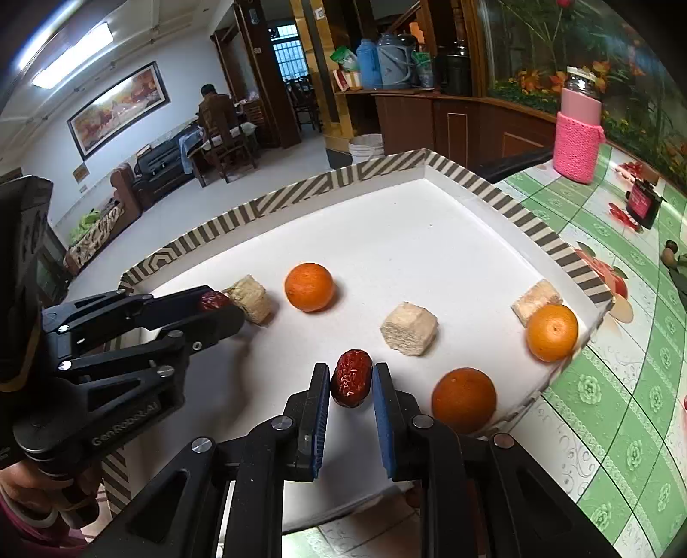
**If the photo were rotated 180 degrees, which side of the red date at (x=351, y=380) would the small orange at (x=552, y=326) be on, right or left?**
left

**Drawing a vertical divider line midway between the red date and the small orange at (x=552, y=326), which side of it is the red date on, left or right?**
left

